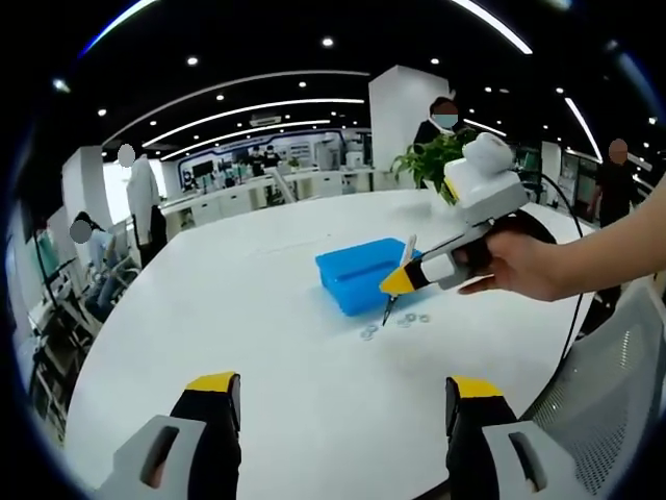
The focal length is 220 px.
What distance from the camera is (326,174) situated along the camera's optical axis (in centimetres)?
261.7

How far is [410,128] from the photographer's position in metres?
2.511

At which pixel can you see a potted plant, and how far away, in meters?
(432, 160), 0.624 meters

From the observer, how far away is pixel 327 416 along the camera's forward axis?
186 millimetres

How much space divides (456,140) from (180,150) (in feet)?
21.184

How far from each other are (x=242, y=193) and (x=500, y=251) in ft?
8.968

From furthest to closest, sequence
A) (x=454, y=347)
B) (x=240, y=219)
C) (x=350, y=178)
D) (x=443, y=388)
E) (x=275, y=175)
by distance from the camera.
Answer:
1. (x=350, y=178)
2. (x=275, y=175)
3. (x=240, y=219)
4. (x=454, y=347)
5. (x=443, y=388)

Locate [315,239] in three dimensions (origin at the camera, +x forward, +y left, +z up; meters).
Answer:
(0.606, 0.079, 0.085)

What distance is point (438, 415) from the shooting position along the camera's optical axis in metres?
0.171

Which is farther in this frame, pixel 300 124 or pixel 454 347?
pixel 300 124

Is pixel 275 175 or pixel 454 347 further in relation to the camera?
pixel 275 175

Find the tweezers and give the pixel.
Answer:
(392, 299)

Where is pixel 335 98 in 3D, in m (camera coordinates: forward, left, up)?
(3.798, 0.191, 3.823)

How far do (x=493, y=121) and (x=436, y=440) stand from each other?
618.3 cm

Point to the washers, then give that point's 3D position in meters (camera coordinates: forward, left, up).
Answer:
(411, 318), at (0.305, -0.099, -0.071)

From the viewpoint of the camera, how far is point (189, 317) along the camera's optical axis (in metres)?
0.328

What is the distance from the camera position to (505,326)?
0.258 m

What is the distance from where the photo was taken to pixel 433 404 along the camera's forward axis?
7.20 inches

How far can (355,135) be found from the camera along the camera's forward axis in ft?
15.566

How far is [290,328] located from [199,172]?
569.4cm
